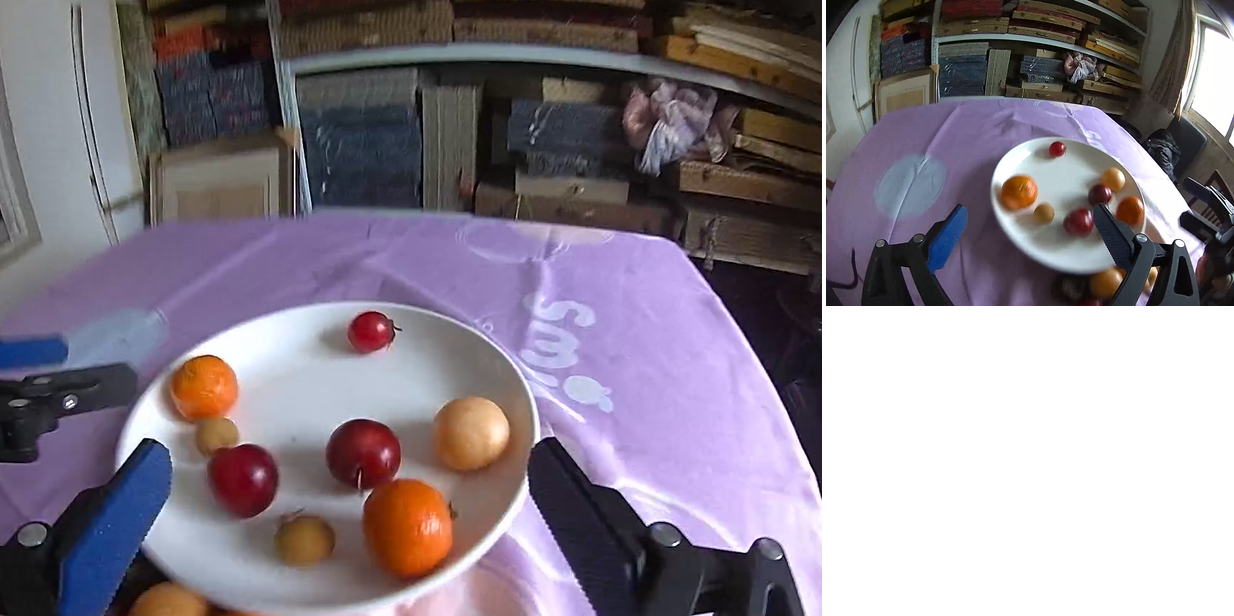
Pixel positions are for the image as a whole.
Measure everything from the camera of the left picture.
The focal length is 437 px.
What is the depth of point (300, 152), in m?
1.33
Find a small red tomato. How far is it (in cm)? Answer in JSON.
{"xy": [372, 332], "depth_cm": 33.0}
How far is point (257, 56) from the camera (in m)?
1.40
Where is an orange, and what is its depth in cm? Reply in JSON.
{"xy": [408, 526], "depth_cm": 16.6}
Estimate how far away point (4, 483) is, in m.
0.25
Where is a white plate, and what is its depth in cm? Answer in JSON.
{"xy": [491, 530], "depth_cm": 17.0}
